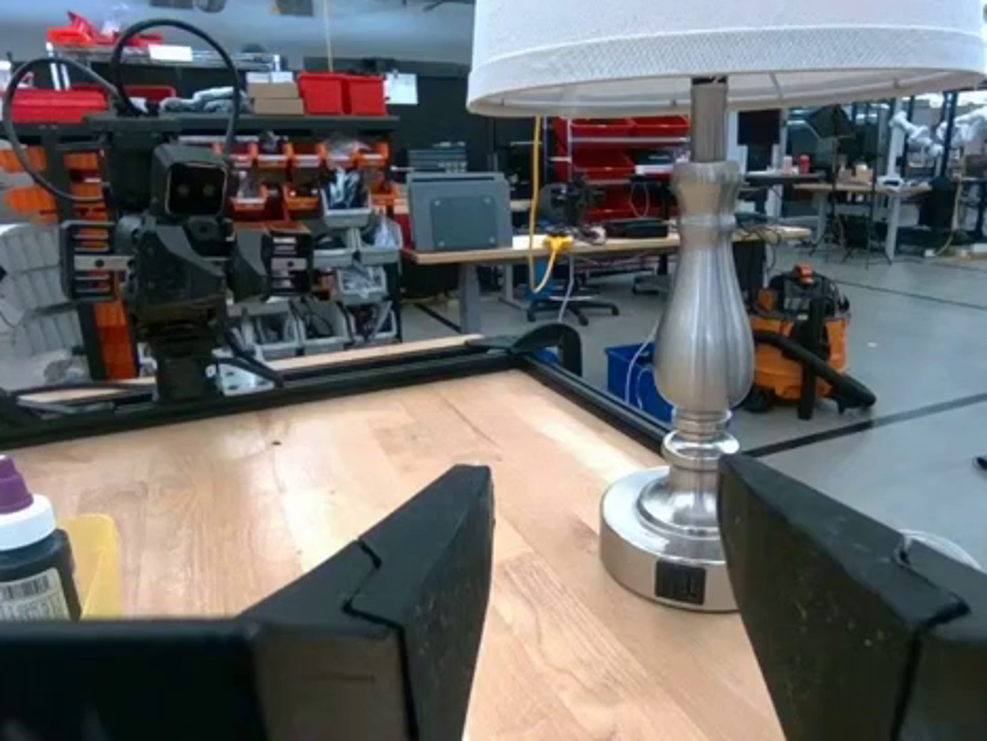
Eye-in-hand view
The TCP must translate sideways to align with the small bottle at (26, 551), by 0.25 m left.
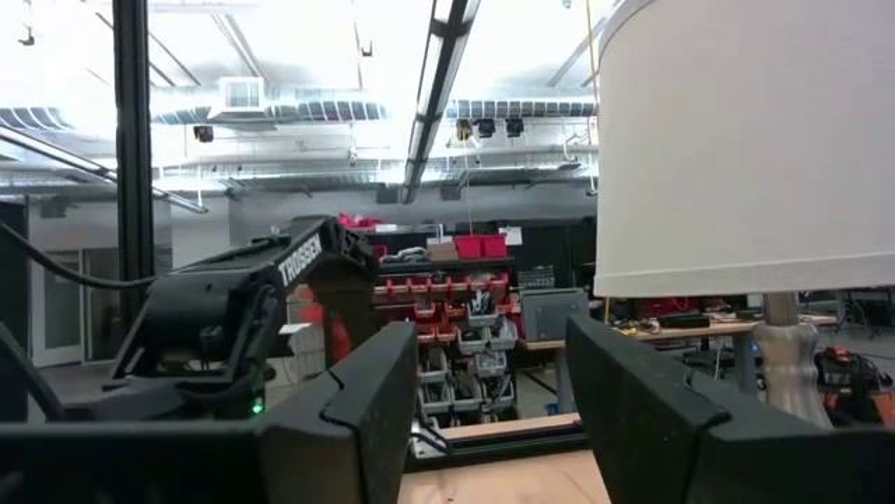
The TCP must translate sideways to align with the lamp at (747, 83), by 0.15 m right.
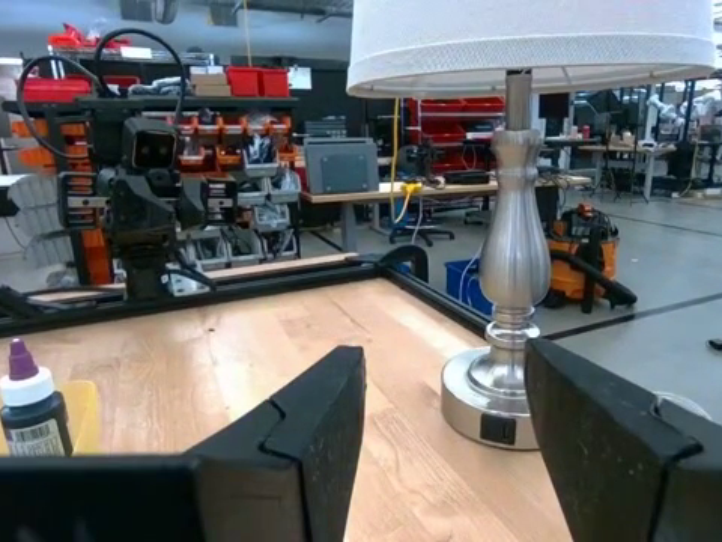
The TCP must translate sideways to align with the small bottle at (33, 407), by 0.25 m left.
